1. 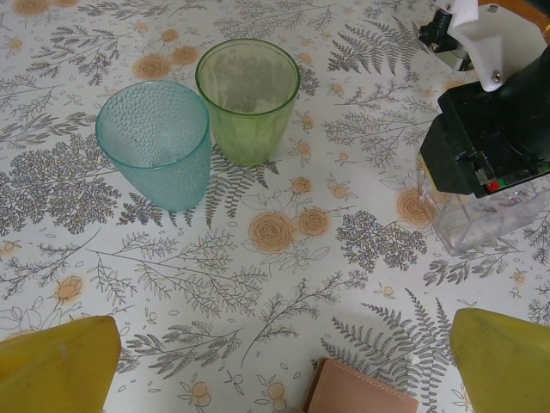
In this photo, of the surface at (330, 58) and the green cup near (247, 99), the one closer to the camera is the green cup near (247, 99).
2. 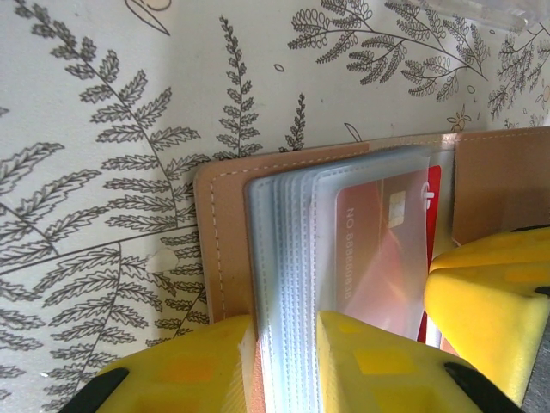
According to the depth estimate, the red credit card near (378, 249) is 10.2 cm from the camera.
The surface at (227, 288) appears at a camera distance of 8.5 cm.
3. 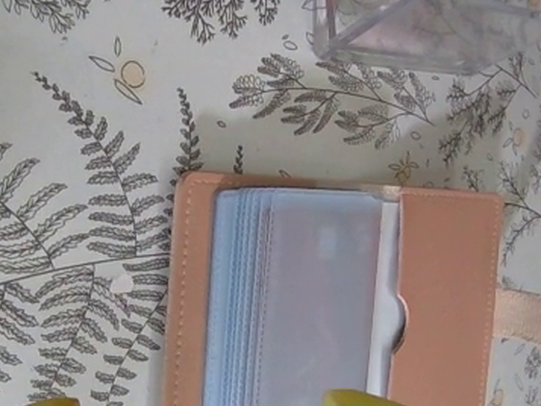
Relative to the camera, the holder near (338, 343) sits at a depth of 20.5 cm.
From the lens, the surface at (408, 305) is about 23.4 cm away.
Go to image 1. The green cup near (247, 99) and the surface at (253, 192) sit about 9.0 cm from each other.
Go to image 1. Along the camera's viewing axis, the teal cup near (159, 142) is 29.7 cm out.
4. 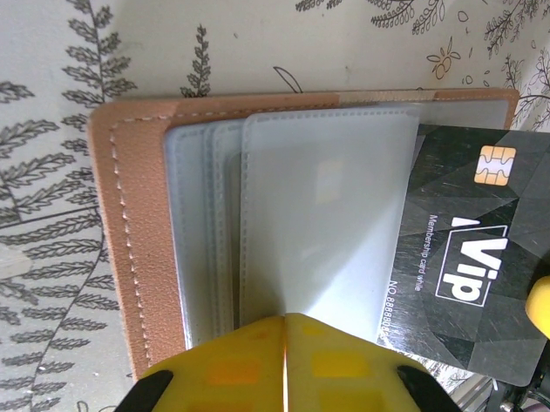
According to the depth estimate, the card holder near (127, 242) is 7.0 cm from the camera.
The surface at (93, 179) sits 6.5 cm from the camera.
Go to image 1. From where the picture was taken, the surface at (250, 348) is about 26.6 cm away.
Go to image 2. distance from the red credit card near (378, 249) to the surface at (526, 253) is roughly 5.2 cm
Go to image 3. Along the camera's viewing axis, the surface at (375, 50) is 22.1 cm out.
